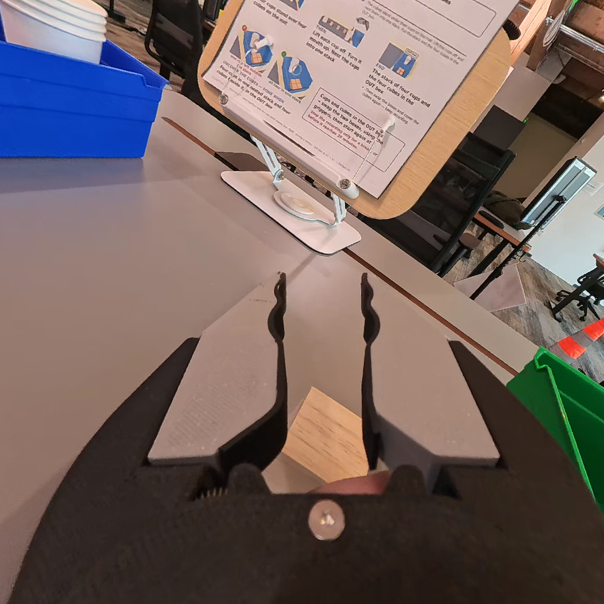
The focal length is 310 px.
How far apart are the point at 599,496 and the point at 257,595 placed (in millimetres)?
439

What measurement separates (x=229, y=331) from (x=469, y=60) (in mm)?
411

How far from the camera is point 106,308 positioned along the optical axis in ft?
0.814

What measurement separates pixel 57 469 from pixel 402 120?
42.4 cm

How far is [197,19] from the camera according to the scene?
2264 mm

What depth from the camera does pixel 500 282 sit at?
6.878 feet

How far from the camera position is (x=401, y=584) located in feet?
0.137

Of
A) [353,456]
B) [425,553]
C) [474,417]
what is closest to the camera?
[425,553]

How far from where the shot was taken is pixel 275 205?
51.1 centimetres

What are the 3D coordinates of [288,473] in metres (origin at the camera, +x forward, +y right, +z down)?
(0.208, -0.007, 0.114)

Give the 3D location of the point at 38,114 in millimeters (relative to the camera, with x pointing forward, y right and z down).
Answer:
(322, -248, -178)

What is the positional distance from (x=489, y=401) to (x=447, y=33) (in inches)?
16.85

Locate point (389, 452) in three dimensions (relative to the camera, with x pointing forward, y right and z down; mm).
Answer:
(69, 20, 34)

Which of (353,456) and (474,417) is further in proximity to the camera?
(353,456)

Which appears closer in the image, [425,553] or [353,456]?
[425,553]

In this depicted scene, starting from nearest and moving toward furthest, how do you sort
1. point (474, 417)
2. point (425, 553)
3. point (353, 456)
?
1. point (425, 553)
2. point (474, 417)
3. point (353, 456)

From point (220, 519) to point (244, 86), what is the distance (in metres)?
0.476

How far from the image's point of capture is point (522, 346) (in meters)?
0.526

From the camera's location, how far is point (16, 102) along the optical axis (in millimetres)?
302

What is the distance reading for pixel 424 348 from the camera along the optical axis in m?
0.088

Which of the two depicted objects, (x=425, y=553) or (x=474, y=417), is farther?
(x=474, y=417)

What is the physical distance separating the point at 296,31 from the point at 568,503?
495 millimetres

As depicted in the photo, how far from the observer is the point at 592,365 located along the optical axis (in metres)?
2.875
